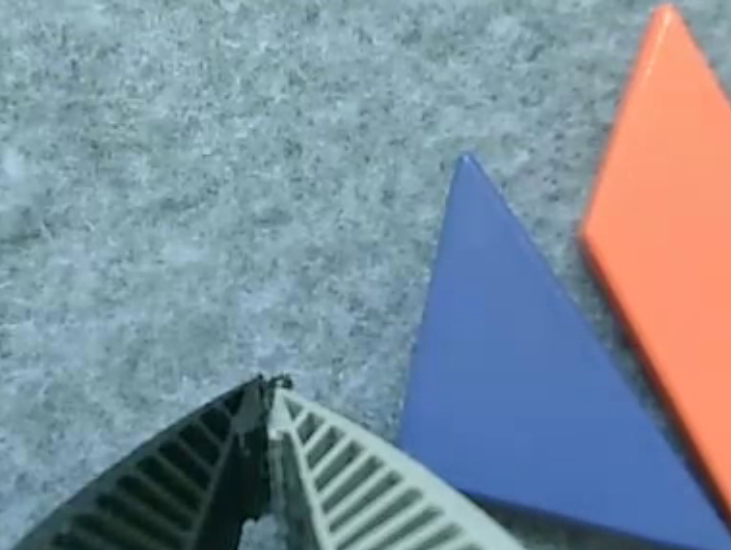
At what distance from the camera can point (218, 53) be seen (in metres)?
0.134

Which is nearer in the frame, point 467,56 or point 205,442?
point 205,442

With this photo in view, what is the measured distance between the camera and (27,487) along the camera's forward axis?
0.434 ft

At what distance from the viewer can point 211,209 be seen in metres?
0.133

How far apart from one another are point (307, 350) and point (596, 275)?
0.140ft

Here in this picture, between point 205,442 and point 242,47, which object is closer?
point 205,442

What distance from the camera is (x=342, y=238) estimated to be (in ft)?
0.431

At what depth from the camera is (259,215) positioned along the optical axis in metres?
0.132

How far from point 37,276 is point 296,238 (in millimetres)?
42

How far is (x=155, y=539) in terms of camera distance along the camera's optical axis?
0.093 meters

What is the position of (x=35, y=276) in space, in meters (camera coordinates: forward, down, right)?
(0.134, 0.000, -0.052)

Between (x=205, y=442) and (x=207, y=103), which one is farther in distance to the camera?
(x=207, y=103)

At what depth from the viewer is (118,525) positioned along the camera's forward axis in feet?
0.312

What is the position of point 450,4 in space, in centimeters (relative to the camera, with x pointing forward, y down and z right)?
(13.2, -4.0, 1.3)

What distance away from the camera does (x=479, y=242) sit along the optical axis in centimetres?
12.1

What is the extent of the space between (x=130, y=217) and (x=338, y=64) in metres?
0.040

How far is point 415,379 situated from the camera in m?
0.121

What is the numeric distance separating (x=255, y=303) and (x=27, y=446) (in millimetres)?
42

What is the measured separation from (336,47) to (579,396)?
0.062 m

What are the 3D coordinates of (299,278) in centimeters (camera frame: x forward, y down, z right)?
(13.1, 0.1, -1.0)

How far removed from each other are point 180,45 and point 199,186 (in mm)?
22
